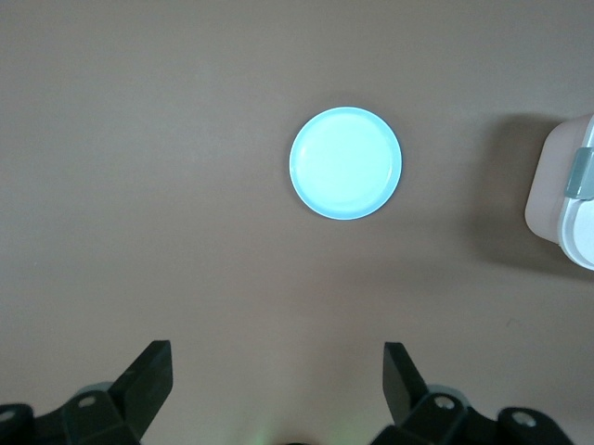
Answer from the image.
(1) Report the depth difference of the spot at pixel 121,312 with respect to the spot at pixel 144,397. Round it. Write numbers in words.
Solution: fifty-five centimetres
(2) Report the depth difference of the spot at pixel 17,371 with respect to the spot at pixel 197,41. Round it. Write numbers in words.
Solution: eleven centimetres
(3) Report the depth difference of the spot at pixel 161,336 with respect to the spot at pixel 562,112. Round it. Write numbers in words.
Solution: ten centimetres
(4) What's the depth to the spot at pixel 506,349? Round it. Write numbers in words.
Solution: sixty-five centimetres
